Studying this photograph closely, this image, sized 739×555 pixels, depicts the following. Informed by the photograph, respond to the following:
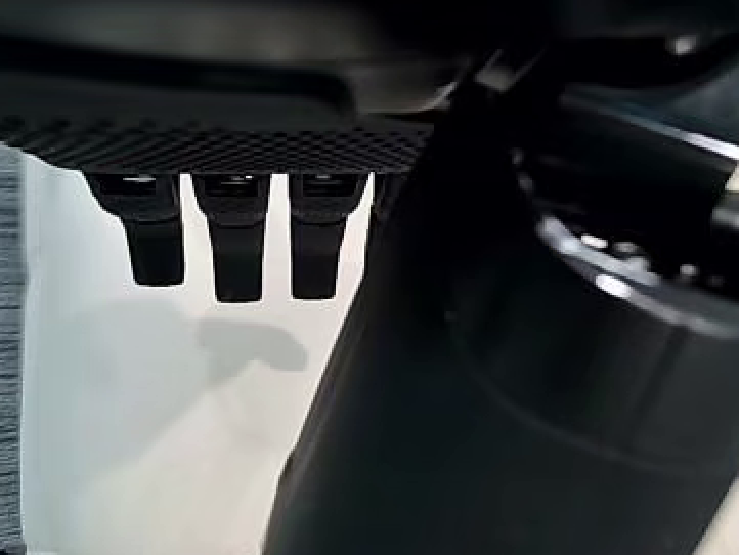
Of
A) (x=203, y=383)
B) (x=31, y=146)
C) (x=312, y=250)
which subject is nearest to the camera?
(x=31, y=146)

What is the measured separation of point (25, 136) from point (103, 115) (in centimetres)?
1.3

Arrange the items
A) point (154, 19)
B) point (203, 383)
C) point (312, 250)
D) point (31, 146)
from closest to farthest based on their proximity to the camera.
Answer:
point (154, 19) → point (31, 146) → point (312, 250) → point (203, 383)

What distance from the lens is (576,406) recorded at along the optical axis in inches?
2.45

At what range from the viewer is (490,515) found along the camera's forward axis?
7.0 cm

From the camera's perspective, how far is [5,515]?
593 millimetres

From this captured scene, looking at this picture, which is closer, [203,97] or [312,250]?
[203,97]

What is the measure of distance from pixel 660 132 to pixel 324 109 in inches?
1.36

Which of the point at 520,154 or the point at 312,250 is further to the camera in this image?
the point at 312,250

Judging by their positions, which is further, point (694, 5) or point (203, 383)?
point (203, 383)

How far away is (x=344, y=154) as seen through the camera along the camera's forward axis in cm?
8.9

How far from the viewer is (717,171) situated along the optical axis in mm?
65

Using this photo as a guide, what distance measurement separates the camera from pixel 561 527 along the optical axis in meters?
0.069

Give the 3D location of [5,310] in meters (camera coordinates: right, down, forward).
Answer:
(-0.394, 0.036, 0.635)

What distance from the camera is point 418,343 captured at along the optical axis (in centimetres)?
6.9

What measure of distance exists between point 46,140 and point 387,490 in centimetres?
6.0

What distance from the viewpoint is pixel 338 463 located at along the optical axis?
8.1 centimetres

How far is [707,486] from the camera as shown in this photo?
0.226 ft

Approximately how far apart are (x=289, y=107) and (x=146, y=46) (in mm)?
18

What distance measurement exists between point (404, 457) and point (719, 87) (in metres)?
0.050

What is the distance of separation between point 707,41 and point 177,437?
232mm

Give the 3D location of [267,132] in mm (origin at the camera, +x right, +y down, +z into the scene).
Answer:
(-13, -19, 77)

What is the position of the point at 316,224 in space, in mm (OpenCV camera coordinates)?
(-13, -13, 148)
